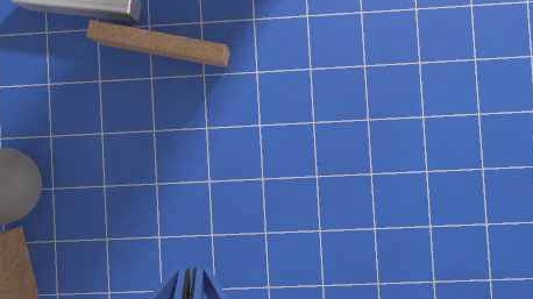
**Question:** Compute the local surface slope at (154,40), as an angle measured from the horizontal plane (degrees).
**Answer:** 0°

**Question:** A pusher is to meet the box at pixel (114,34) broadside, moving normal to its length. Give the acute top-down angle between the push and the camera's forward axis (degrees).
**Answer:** 11°

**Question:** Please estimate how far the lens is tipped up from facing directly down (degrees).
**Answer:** 2°

